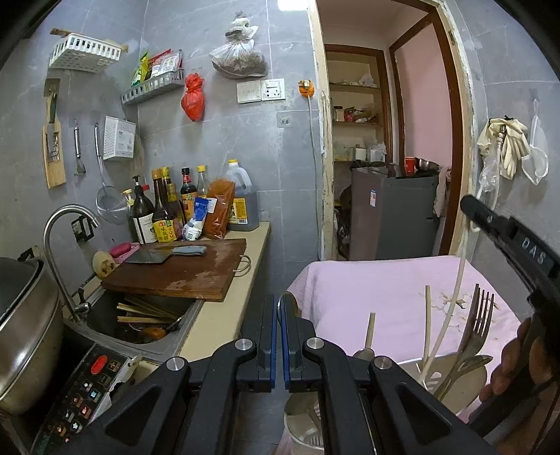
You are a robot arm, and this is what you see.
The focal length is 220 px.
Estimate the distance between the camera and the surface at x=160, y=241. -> About 26.2 in
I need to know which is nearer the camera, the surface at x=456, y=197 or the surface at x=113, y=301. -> The surface at x=113, y=301
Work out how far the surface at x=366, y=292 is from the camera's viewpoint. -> About 16.3 in
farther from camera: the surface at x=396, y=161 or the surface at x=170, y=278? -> The surface at x=396, y=161
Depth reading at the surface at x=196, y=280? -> About 17.3 in
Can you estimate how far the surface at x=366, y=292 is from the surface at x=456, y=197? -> About 34.1 in
